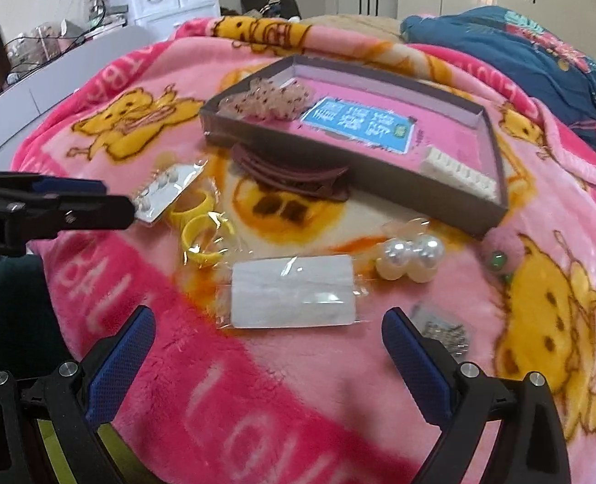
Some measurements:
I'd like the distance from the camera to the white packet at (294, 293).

15.5cm

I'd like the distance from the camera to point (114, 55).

81.2cm

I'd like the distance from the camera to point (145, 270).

17.6cm

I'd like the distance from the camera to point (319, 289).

15.4cm

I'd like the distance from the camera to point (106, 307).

15.8cm

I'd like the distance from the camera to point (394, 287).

17.4cm

